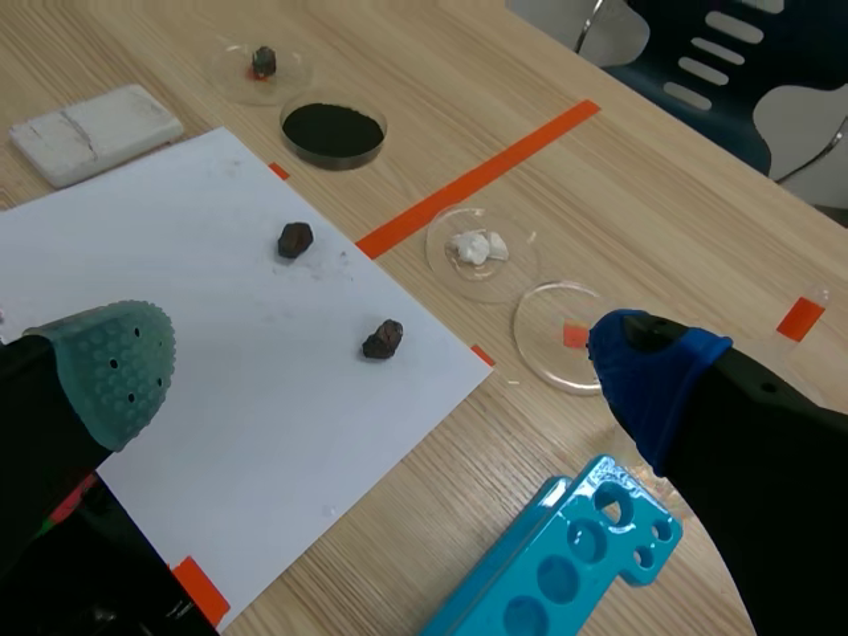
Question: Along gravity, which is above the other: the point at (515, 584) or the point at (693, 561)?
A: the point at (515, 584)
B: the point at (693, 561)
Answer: A: the point at (515, 584)

